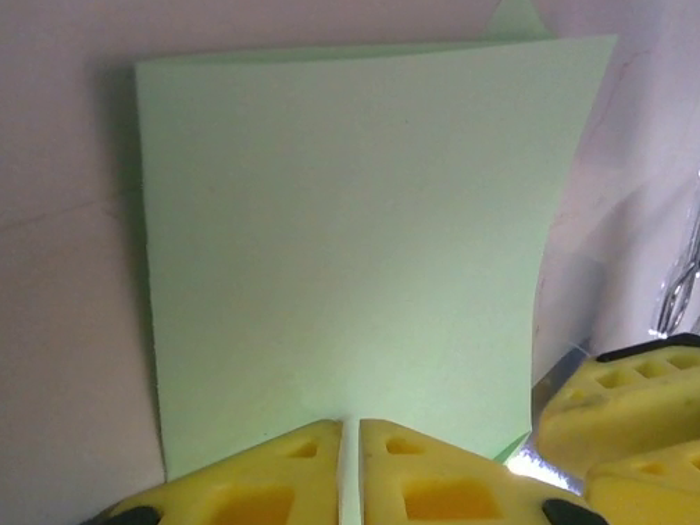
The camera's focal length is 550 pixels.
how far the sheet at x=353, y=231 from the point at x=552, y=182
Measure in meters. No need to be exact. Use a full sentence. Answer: The distance from the sheet at x=353, y=231 to the point at x=552, y=182 is 0.07 meters.
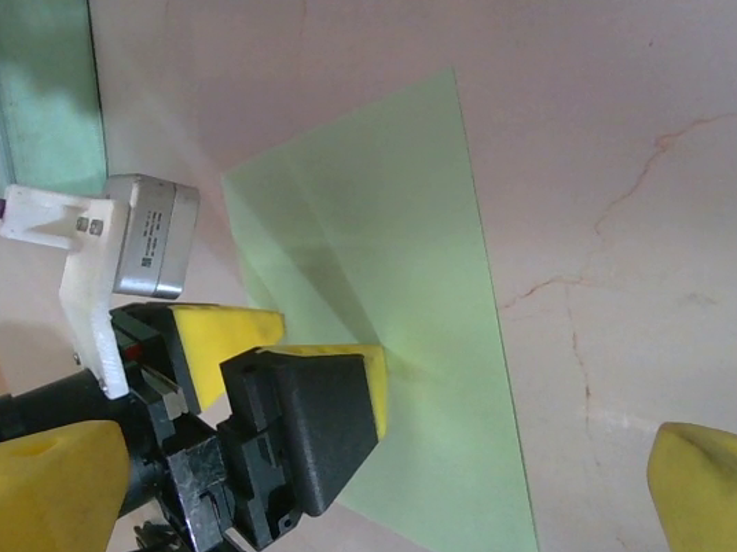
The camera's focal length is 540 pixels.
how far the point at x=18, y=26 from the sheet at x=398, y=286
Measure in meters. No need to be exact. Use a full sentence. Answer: The distance from the point at x=18, y=26 to the sheet at x=398, y=286 is 0.42 meters.
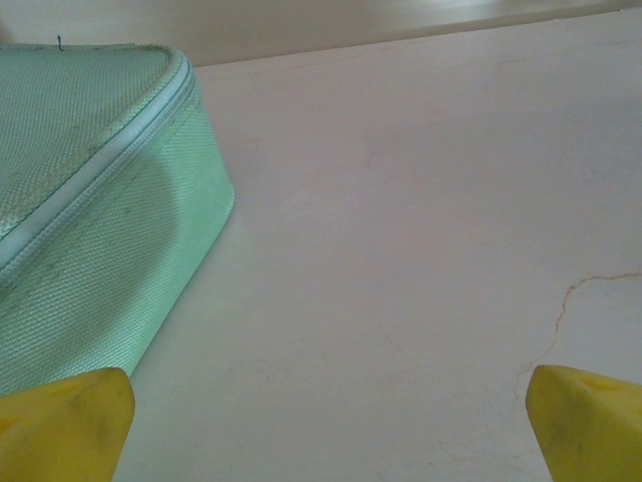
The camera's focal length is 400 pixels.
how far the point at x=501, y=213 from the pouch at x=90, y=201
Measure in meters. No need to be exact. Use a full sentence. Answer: The distance from the point at x=501, y=213 to the pouch at x=90, y=201 is 0.20 meters.
